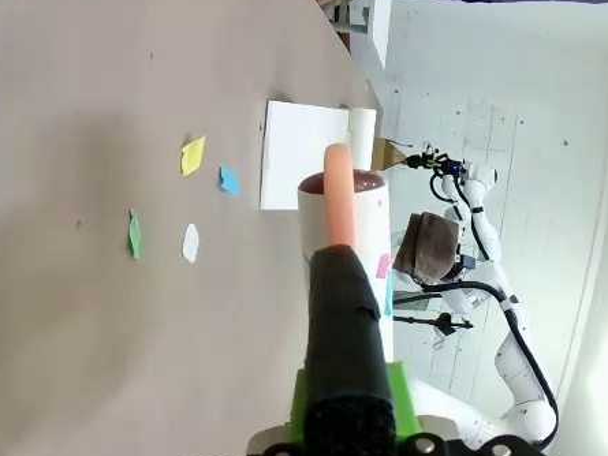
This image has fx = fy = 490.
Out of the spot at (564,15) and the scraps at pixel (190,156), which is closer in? the scraps at pixel (190,156)
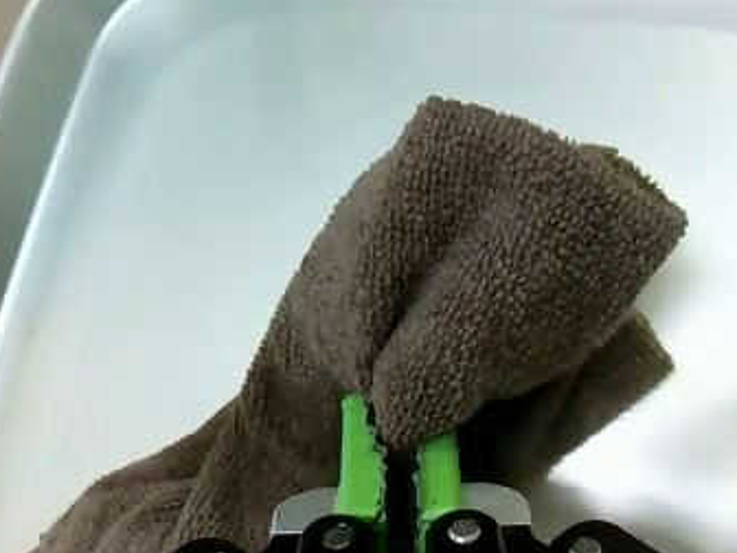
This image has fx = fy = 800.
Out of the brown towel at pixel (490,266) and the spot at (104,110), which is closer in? the brown towel at pixel (490,266)
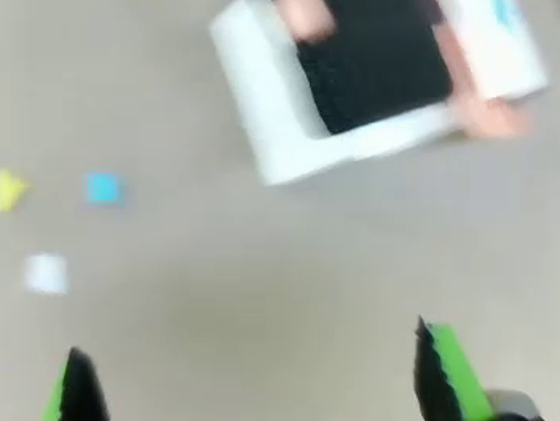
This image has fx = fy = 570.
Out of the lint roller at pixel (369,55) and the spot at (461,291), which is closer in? the lint roller at pixel (369,55)
